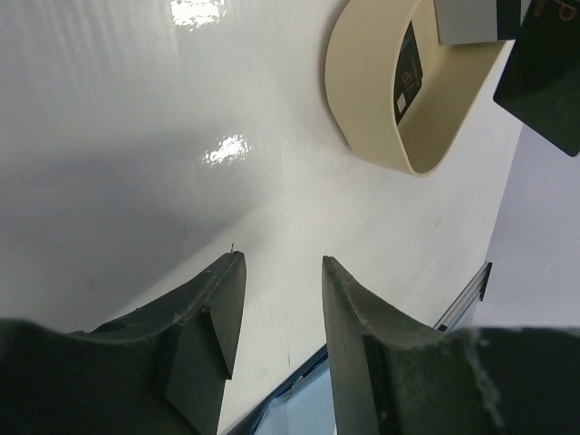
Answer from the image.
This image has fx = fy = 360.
depth reading for the tan oval dish at x=362, y=108 - 17.2 centimeters.
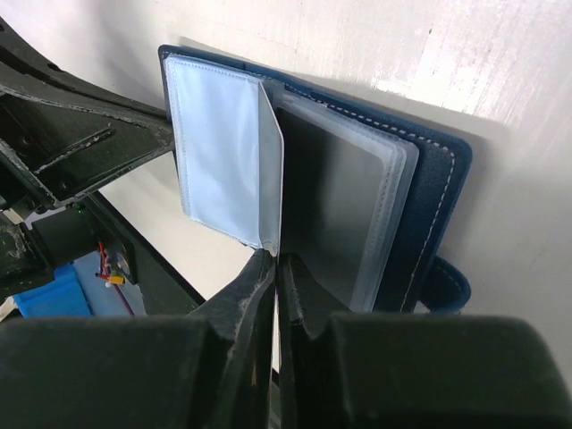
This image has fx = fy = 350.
depth reading for pixel x=204, y=361 - 3.5 centimeters.
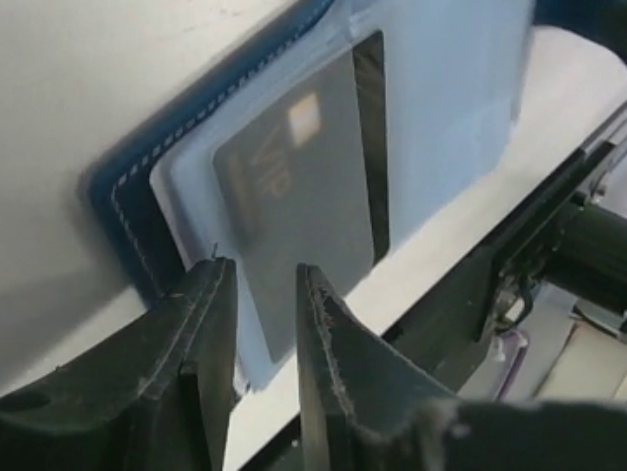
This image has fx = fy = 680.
depth reading for the dark card at x=304, y=192 - 16.9 centimeters.
